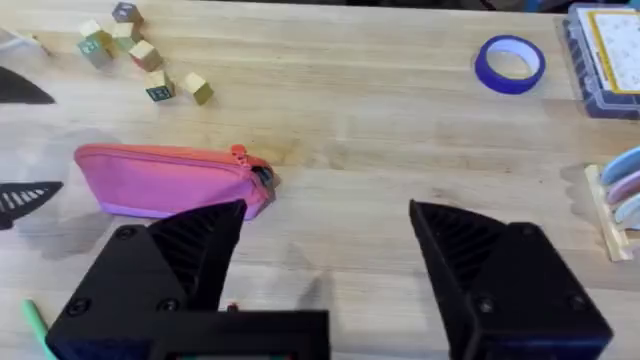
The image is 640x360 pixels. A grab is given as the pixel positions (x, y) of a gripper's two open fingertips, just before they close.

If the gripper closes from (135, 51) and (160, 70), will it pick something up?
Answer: Yes

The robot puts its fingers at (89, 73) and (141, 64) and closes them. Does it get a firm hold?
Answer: No

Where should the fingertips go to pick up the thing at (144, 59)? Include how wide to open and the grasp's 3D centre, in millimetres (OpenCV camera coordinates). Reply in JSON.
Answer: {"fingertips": [[122, 62], [173, 54]], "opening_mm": 80, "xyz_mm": [-280, -185, 581]}

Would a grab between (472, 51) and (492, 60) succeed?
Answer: Yes

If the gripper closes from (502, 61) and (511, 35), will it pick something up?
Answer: Yes

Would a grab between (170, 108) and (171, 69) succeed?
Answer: Yes

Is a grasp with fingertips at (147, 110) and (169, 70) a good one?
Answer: Yes

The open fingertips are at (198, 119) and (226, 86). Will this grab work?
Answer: No

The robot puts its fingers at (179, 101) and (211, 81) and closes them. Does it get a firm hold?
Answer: Yes

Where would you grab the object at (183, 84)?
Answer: [[184, 104], [210, 81]]

